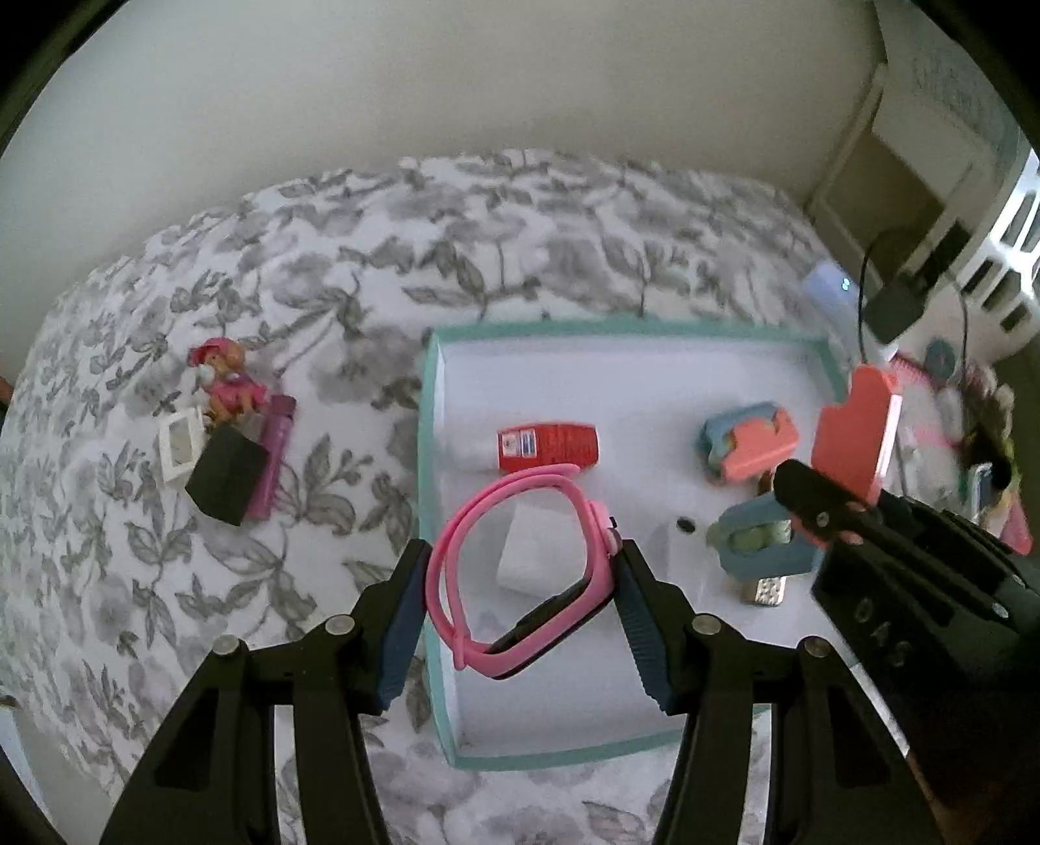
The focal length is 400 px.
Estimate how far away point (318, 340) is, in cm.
25.0
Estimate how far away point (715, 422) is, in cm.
21.3
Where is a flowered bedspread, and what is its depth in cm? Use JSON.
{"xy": [333, 274], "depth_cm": 26.0}
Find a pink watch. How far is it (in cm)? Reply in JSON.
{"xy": [500, 658], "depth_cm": 10.1}
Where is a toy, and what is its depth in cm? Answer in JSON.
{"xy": [233, 391], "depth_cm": 21.2}
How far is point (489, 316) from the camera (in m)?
0.254
